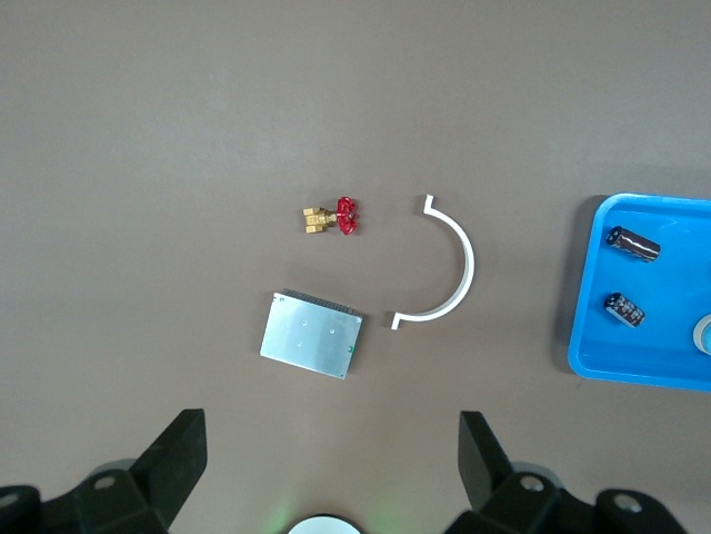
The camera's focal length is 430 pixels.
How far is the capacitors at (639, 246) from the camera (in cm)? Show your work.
Actual size ~ 6.9 cm
Endpoints: (608, 232), (657, 255)
Apparent size = sqrt((657 - 608)**2 + (255 - 232)**2) = 54 px
Depth = focal length * actual size / apparent size = 430 * 6.9 / 54 = 54.9 cm
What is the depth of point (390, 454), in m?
0.69
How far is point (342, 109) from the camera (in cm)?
59.7
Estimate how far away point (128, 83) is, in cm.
60.7
